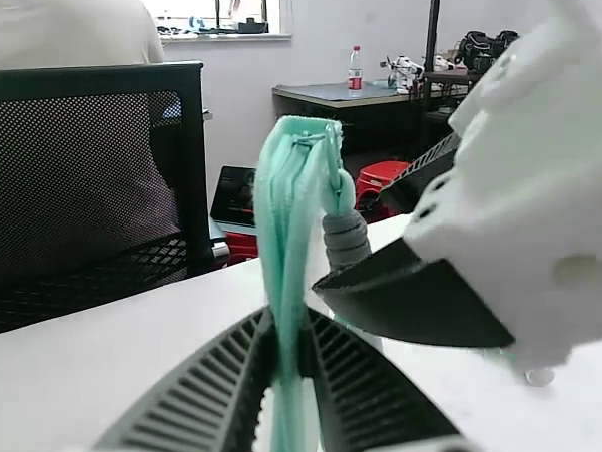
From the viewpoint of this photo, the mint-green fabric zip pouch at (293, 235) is 12.7 centimeters away.
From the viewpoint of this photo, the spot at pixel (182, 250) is 76.7 centimeters away.
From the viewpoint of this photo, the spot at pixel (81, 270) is 69.5 centimeters away.
